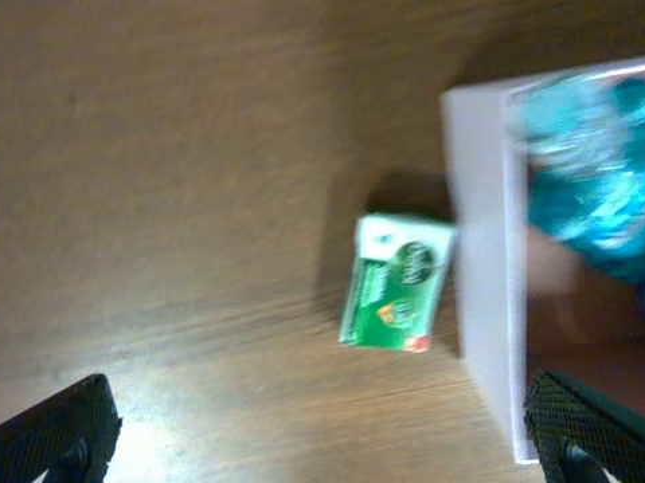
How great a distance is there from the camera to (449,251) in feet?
0.940

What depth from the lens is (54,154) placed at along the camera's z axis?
0.867ft

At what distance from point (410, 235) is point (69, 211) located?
21.2cm

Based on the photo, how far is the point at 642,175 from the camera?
0.227 metres

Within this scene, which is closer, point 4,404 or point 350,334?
point 350,334

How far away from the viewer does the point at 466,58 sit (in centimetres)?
24.8

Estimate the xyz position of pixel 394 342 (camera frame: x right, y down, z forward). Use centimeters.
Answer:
(4.6, 6.5, 27.8)

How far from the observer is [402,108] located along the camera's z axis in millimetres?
256

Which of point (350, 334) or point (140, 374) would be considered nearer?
point (350, 334)

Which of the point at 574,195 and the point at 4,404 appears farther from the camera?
the point at 4,404

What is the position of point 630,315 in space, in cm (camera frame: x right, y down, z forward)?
(21.7, 5.2, 30.1)

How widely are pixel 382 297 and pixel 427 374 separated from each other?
91 mm

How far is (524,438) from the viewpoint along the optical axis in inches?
8.93

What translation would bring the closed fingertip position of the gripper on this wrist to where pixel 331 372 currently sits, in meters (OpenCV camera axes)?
(0.006, 0.061, 0.220)

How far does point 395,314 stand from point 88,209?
20.4 cm

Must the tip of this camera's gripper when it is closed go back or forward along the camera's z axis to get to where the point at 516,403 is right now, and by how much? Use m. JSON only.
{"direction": "forward", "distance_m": 0.128}

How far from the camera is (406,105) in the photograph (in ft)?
0.839

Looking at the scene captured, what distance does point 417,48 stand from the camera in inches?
9.70

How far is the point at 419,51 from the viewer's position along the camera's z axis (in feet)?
0.809

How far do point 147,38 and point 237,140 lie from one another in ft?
0.240

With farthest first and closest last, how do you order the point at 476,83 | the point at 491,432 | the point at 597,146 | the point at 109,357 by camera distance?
1. the point at 491,432
2. the point at 109,357
3. the point at 476,83
4. the point at 597,146

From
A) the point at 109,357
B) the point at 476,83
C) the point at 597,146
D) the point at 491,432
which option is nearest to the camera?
the point at 597,146

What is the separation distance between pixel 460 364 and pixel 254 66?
243mm

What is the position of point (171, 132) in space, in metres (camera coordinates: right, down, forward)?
(-0.090, -0.065, 0.260)

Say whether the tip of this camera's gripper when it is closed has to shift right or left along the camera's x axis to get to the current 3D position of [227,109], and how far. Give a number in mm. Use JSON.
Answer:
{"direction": "left", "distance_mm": 56}

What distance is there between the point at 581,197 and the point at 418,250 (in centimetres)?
9.2

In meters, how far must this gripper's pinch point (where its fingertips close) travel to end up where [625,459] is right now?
0.055
